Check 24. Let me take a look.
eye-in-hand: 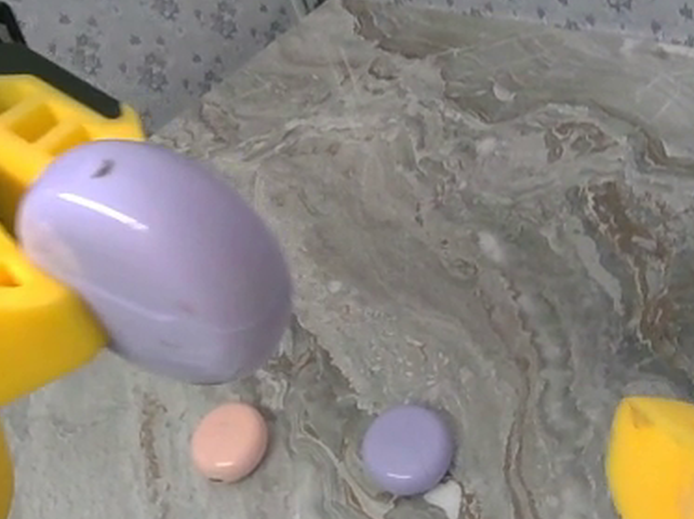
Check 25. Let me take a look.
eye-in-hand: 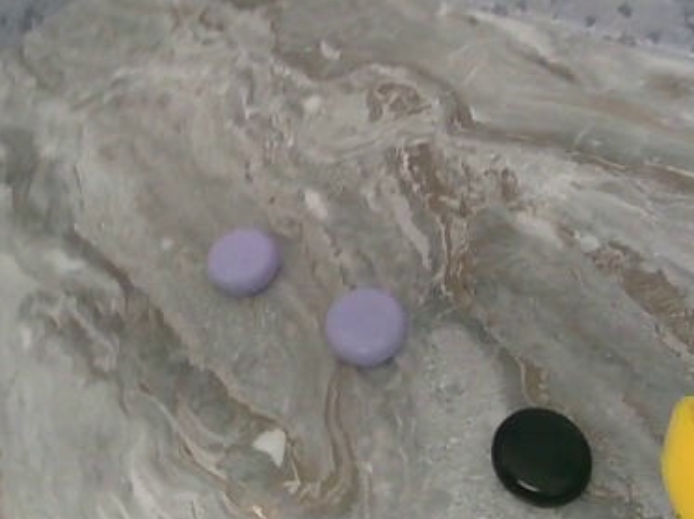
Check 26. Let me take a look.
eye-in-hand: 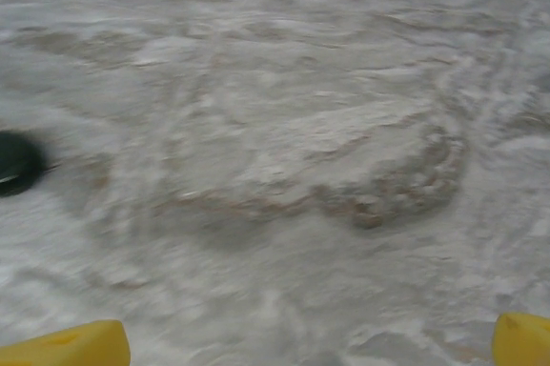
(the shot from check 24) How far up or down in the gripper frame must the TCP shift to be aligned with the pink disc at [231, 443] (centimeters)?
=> Jog 26.5 centimetres down.
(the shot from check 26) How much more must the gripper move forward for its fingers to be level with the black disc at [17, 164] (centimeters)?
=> Approximately 15.8 centimetres.
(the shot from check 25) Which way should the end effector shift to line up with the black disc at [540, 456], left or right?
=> My answer: right.
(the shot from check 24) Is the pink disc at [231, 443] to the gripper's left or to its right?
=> Left for the pink disc at [231, 443].
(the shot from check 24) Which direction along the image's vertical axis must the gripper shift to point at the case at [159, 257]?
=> Up, in its own frame.
